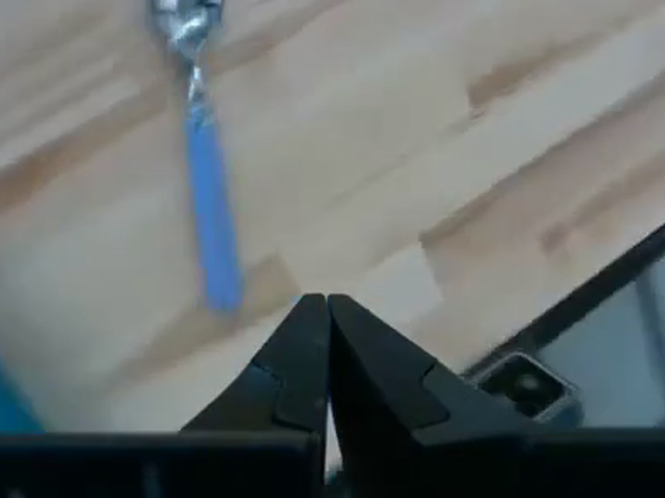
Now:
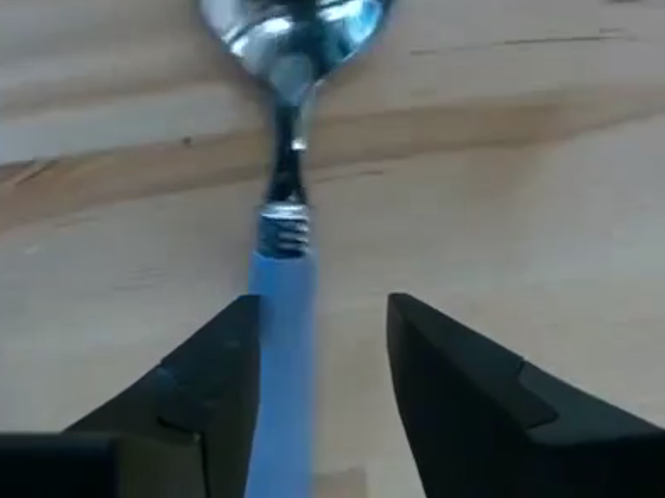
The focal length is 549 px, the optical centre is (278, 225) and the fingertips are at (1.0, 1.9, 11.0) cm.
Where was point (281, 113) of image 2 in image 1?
[186, 64]
